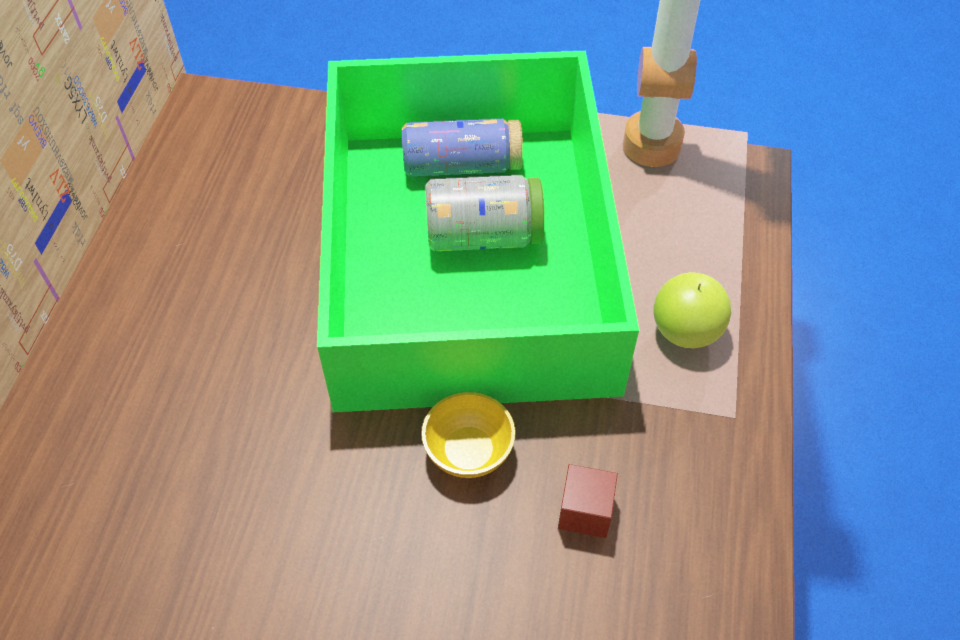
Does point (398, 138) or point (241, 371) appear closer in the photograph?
point (241, 371)

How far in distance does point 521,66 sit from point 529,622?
2.064 ft

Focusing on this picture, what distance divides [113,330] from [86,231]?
0.456ft

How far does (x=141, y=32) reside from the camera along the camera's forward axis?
3.858ft

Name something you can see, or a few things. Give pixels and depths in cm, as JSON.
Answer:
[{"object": "cube", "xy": [588, 501], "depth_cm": 89.0}]

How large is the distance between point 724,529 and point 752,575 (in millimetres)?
49

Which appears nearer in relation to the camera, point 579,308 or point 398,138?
point 579,308

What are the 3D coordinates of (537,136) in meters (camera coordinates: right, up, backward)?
(0.072, 0.231, -1.224)

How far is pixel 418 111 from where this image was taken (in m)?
1.188

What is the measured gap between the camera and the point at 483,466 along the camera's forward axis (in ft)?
3.133

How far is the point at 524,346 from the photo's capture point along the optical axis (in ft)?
3.018

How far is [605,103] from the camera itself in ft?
7.685

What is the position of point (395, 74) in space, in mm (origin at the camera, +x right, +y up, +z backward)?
(-99, 287, -1139)

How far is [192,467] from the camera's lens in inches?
37.82

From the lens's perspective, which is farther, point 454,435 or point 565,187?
point 565,187

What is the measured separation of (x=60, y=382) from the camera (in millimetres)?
1018

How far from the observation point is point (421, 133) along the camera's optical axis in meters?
1.138

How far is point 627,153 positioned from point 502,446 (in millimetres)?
439
